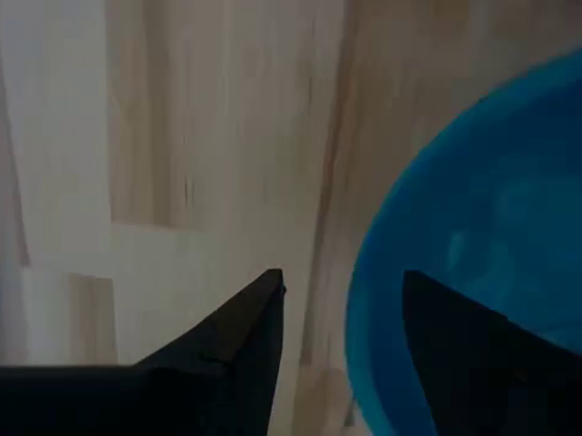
> am i right that the point at <498, 245> is further from camera than the point at <143, 262>
True or false?
False.
> am i right that the point at <180, 99> is further from camera than the point at <110, 332>
True or false?
False.
> am i right that the point at <431, 386> is further from camera than the point at <319, 343>
True or false?
False.
